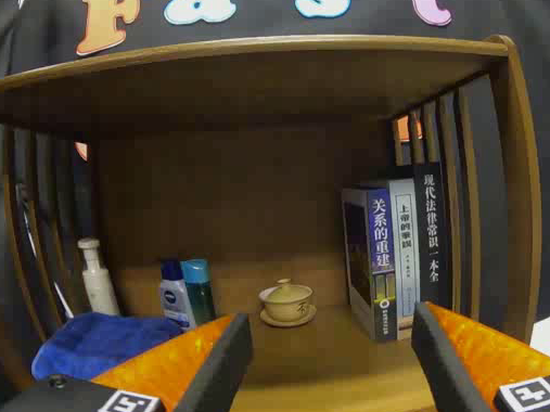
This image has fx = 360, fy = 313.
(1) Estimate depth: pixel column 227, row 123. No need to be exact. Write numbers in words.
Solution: fifty-four centimetres
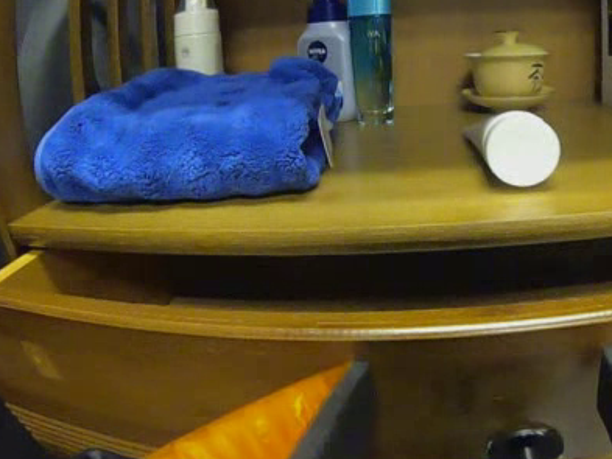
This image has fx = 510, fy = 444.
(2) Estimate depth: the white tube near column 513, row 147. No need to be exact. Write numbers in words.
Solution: twenty-three centimetres
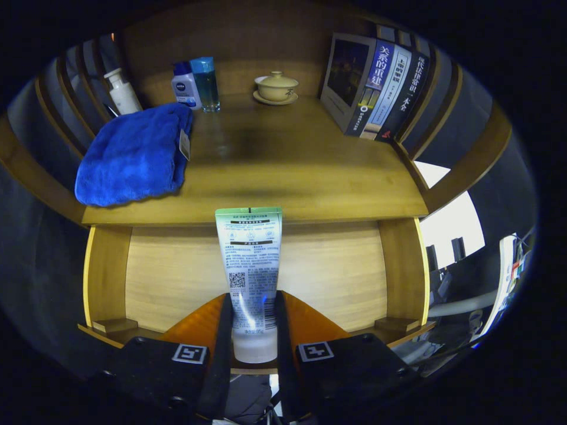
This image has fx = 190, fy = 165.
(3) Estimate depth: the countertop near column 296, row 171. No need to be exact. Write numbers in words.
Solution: twenty-six centimetres
